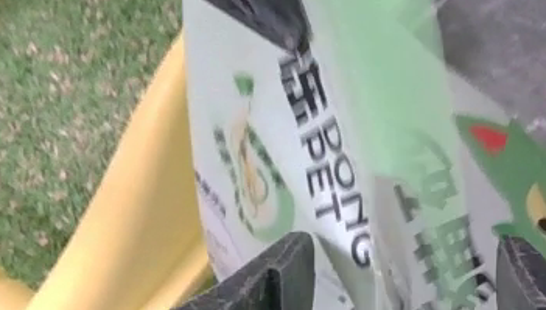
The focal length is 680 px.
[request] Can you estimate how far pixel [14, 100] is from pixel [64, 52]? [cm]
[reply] It's about 3.9 centimeters.
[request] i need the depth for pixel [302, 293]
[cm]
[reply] Estimated at 14.6 centimeters.
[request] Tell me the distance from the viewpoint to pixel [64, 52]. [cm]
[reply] 43.3 centimeters.
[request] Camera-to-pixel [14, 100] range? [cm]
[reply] Estimated at 43.2 centimeters.
